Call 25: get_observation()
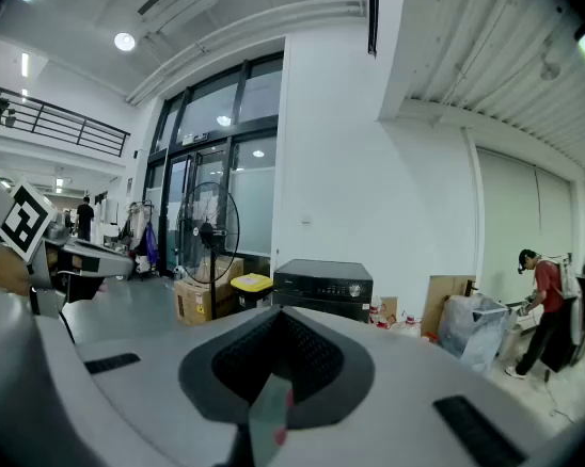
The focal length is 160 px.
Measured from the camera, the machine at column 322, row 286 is 0.90 metres away.
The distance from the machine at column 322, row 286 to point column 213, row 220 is 2.22 metres.
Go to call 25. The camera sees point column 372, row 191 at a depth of 1.52 metres.
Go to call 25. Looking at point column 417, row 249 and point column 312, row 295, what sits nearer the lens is point column 312, row 295.
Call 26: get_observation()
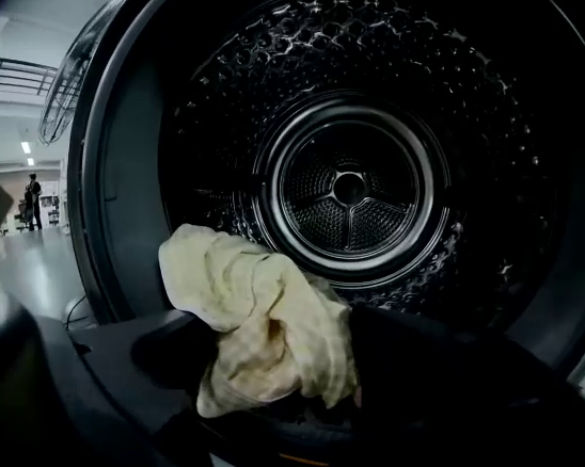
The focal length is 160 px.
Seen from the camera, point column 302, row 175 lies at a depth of 0.48 metres.
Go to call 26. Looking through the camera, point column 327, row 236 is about 0.49 metres away.
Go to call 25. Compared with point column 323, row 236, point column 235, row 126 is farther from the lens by 0.65 metres.
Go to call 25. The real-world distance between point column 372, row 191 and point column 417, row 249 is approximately 0.74 metres.
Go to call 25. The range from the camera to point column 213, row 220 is 2.47 metres.
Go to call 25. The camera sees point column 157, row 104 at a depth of 2.97 metres.
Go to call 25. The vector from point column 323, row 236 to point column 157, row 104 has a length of 5.83 metres.
